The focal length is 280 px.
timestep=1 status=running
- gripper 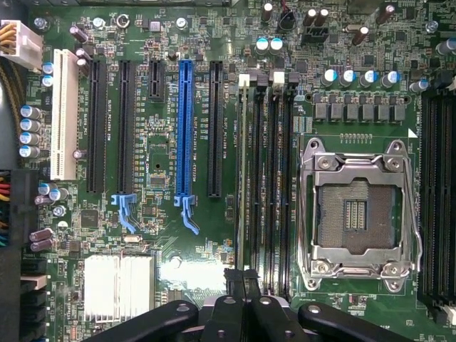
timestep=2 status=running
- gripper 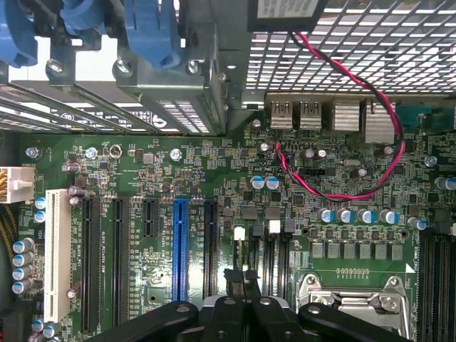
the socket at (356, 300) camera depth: 18.2 centimetres
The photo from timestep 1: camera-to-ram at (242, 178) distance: 18.8 centimetres
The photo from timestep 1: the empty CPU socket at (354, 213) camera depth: 18.7 centimetres
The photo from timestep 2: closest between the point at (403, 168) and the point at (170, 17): the point at (170, 17)
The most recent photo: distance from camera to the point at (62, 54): 8.2 centimetres
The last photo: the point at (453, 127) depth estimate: 16.2 centimetres
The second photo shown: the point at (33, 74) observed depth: 8.4 centimetres
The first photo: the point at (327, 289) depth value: 18.9 centimetres
